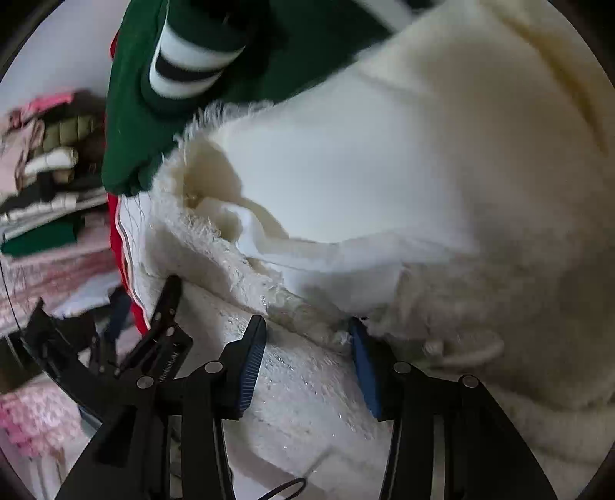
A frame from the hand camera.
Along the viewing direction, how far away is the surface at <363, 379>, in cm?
8.5cm from the camera.
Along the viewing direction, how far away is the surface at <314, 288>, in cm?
12.0cm from the camera.
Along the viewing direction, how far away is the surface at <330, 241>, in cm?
11.1cm from the camera.
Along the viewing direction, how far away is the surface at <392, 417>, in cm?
6.4cm from the camera.
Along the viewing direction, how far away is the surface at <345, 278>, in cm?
10.9cm from the camera.
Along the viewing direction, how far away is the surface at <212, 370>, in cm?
7.5cm from the camera.
